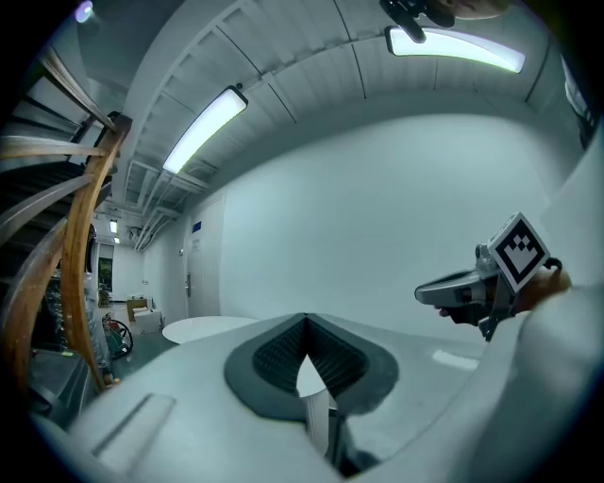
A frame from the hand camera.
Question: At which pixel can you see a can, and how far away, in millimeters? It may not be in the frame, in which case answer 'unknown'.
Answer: unknown

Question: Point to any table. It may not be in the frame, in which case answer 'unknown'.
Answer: (203,326)

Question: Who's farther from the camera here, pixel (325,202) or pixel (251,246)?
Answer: Pixel (251,246)

